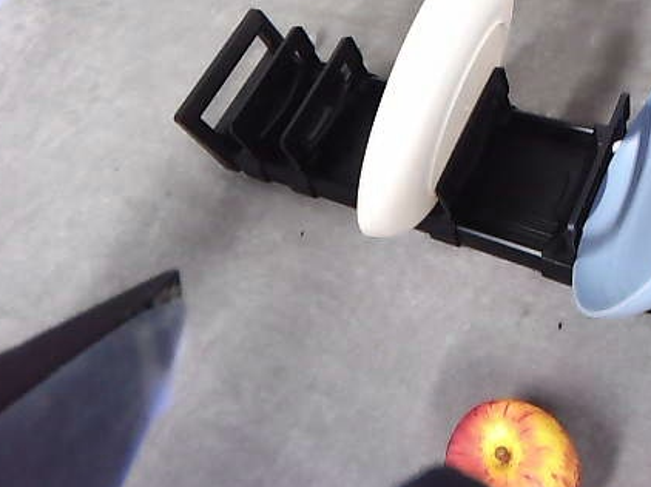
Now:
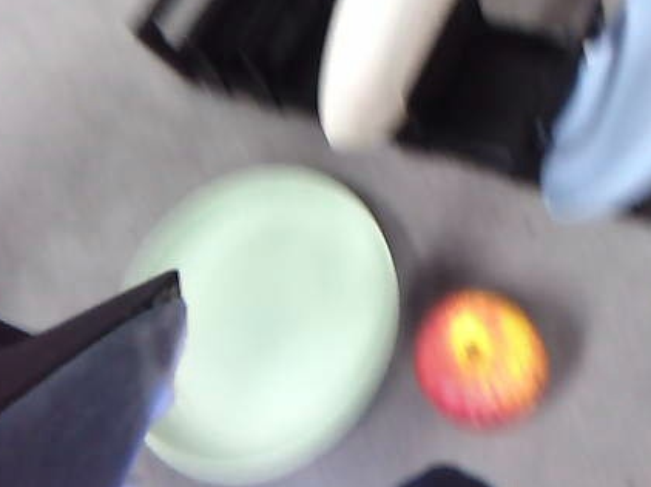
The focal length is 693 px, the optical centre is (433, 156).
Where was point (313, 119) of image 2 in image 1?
[347, 207]
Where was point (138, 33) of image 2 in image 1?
[180, 118]
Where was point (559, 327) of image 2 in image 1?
[589, 427]
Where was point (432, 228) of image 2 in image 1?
[461, 320]
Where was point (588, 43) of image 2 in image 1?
[614, 138]
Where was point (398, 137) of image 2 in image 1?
[429, 226]
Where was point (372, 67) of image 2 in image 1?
[406, 168]
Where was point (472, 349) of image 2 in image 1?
[502, 452]
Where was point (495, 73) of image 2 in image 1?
[524, 165]
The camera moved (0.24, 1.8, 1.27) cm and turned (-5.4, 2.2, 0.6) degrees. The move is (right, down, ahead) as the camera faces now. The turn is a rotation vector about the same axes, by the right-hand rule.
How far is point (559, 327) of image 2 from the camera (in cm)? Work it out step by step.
In image 1: (589, 427)
Lens distortion: small
With the camera's turn undone = (589, 427) rotated by (5.4, -2.2, -0.6) degrees = (559, 351)
Parallax in y = 351 − 327 = 24 px
Pixels from centre = 351 − 156 = 195 px
Depth = (focal length × move down − pixels from centre × move ahead) ÷ parallax = (693 × 1.8 − 195 × 1.27) ÷ 24 = (1247.4 − 247.65) ÷ 24 = 999.75 ÷ 24 = 41.7 cm
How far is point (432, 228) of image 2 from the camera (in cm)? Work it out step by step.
In image 1: (461, 320)
Lens distortion: small
With the camera's turn undone = (461, 320) rotated by (5.4, -2.2, -0.6) degrees = (435, 252)
Parallax in y = 252 − 228 = 24 px
Pixels from centre = 252 − 156 = 96 px
Depth = (focal length × move down − pixels from centre × move ahead) ÷ parallax = (693 × 1.8 − 96 × 1.27) ÷ 24 = (1247.4 − 121.92) ÷ 24 = 1125.48 ÷ 24 = 46.9 cm
